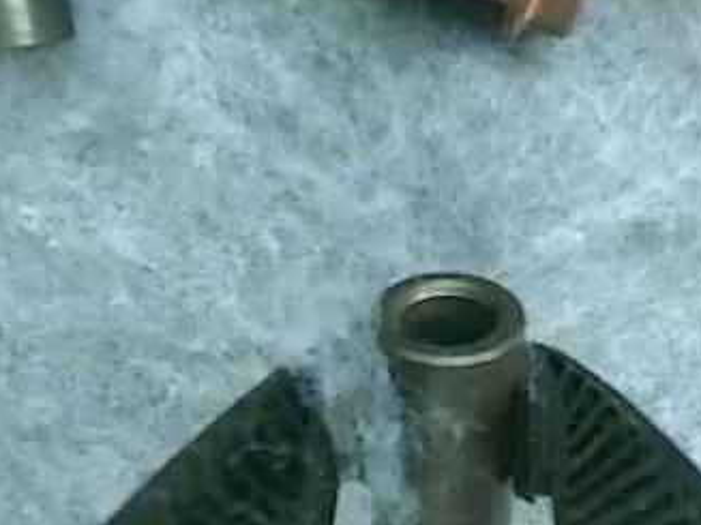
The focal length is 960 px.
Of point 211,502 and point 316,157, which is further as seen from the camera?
point 316,157

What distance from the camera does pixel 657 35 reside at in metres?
0.130

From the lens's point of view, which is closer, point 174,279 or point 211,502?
point 211,502

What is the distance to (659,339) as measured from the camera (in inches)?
5.64

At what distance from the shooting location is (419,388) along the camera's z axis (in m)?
0.112

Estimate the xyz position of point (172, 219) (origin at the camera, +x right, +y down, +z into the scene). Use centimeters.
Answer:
(-2.6, -0.7, 15.1)

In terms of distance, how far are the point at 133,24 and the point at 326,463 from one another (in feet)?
0.230

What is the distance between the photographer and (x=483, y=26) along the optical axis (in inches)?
5.29

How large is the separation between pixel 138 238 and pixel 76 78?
2.5cm

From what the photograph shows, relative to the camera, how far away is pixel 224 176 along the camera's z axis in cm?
14.7

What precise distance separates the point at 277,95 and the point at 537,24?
0.131 feet

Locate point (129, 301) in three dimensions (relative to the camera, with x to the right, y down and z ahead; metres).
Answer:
(-0.033, 0.006, 0.156)

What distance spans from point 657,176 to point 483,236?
0.089ft

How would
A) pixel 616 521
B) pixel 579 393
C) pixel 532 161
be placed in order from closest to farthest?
pixel 616 521
pixel 579 393
pixel 532 161

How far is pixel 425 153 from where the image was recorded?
14.1cm

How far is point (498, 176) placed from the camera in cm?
14.0

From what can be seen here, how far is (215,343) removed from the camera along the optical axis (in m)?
0.156

